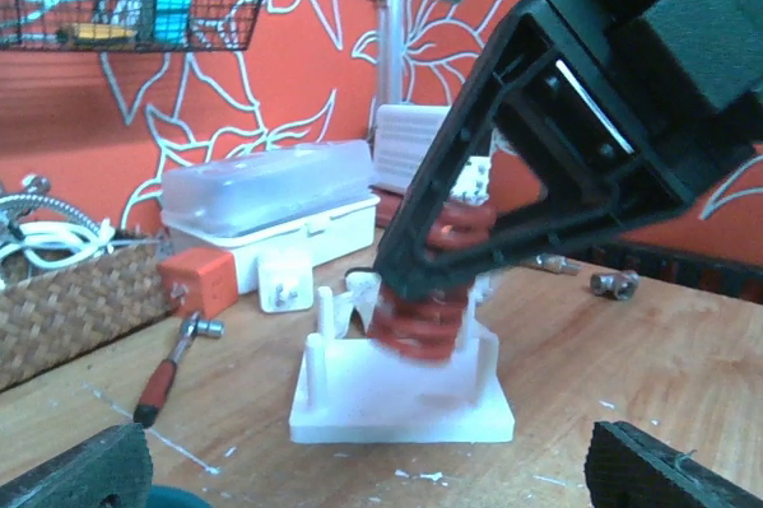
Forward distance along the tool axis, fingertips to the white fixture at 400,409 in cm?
21.3

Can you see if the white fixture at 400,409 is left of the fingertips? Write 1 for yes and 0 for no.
0

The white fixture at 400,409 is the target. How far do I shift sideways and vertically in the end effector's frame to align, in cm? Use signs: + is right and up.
(2.4, -17.5)

